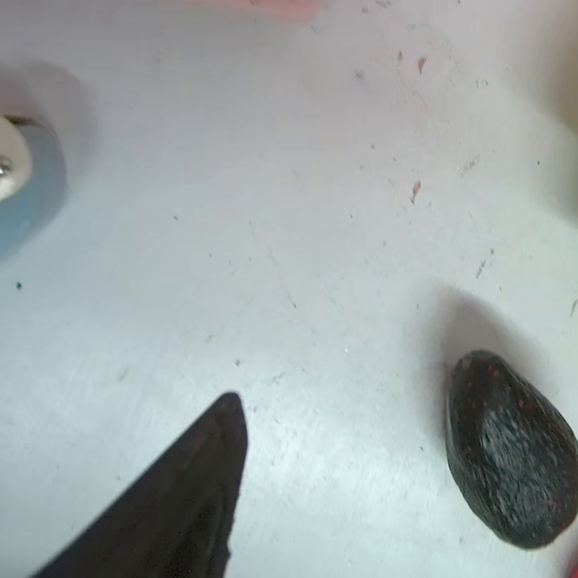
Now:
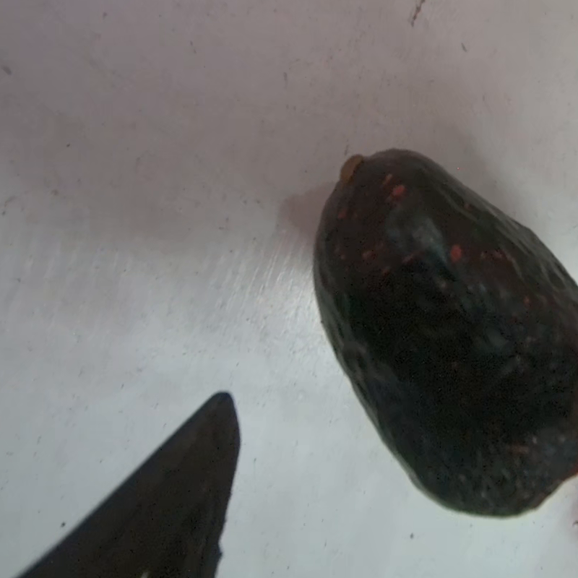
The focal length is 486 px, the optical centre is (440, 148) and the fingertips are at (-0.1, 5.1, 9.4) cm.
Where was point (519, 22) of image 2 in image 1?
[526, 274]
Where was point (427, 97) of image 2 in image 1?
[482, 315]
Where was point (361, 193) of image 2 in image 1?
[477, 374]
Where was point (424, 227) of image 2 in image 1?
[503, 392]
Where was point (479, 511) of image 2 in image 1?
[517, 543]
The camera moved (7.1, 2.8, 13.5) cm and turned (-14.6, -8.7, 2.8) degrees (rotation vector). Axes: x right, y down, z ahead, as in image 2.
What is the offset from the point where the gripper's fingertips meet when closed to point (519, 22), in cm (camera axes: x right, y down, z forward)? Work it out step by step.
In image 1: (526, 274)
Lens distortion: small, but non-square pixels can throw off triangulation
Depth ≈ 14.2 cm
Right of the camera ≈ 2.3 cm
Down from the camera ≈ -3.5 cm
From the fingertips = (right, down, depth) - fingertips = (2.3, -3.5, 14.2) - (-0.1, 5.1, 9.4) = (2.4, -8.6, 4.8) cm
Is that point where the fingertips would close? no
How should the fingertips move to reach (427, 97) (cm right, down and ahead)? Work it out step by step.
In image 1: (482, 315)
Lens distortion: small
With the camera's turn undone = (482, 315) rotated by (14.6, 8.7, -2.8) degrees = (559, 183)
Parallax in x = 559 - 427 = 132 px
Pixels from centre = 559 - 440 = 119 px
Depth = (focal length * move right - pixels from centre * move ahead) / parallax = (486 * 7.1 - 119 * 13.5) / 132 = (3450.6 - 1606.5) / 132 = 1844.1 / 132 = 14.0 cm
Right of the camera = (x - centre x) * depth / focal length = (427 - 440) * 14.0 / 486 = -0.4 cm
Down from the camera = (y - centre y) * depth / focal length = (97 - 148) * 14.0 / 486 = -1.5 cm
From the fingertips = (right, down, depth) - fingertips = (-0.4, -1.5, 14.0) - (-0.1, 5.1, 9.4) = (-0.3, -6.6, 4.6) cm
Is that point where the fingertips would close? no
